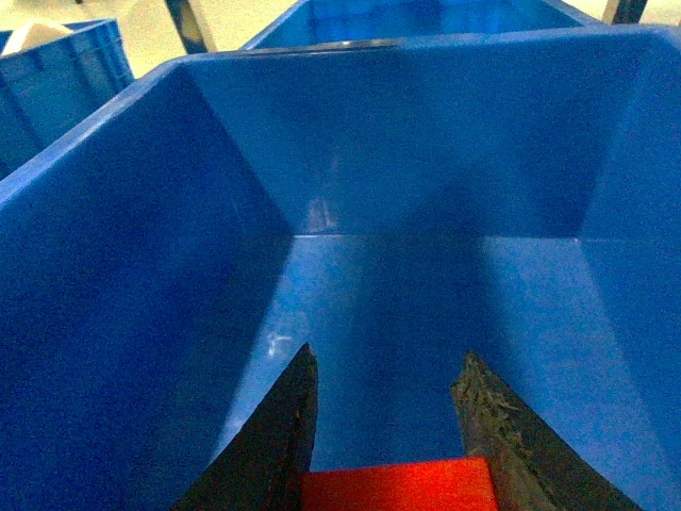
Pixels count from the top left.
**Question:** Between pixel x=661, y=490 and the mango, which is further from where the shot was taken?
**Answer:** Not in the image

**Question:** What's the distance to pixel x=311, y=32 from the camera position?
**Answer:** 648 mm

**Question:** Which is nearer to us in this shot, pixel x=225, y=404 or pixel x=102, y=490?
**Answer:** Pixel x=102, y=490

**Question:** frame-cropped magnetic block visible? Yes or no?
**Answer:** Yes

